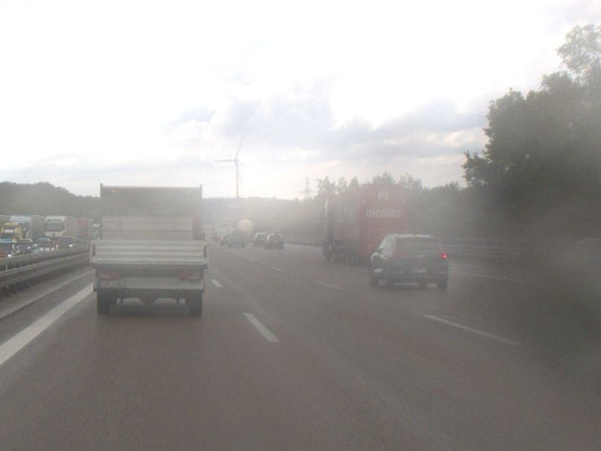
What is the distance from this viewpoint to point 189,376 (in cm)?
1304

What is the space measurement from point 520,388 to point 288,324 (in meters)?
8.43

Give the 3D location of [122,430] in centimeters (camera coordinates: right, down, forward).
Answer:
(-139, 153, 947)

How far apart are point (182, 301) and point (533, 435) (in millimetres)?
12077

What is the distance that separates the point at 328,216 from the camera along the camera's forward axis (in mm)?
61658

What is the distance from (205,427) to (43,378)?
11.3ft

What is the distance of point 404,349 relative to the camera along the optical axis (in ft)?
54.9

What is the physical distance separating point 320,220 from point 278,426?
65.2 m

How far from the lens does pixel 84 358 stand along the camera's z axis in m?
14.8

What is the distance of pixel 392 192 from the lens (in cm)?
6169

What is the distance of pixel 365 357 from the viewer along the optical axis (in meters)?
15.5

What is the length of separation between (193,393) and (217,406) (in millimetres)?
847

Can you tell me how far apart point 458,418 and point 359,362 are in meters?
4.71

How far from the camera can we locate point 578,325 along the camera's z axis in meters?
21.8

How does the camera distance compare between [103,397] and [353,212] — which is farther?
[353,212]

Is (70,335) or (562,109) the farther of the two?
(562,109)

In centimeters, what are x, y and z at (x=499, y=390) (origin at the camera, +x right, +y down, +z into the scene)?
(198, 157, 1243)

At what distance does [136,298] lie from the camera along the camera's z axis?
65.8 feet

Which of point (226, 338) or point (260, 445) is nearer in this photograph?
point (260, 445)

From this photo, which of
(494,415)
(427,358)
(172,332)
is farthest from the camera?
(172,332)

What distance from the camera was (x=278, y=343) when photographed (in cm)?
1739

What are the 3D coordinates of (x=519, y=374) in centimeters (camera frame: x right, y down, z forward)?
(242, 158, 1383)

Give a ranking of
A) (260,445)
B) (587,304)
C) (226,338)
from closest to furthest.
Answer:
(260,445), (226,338), (587,304)
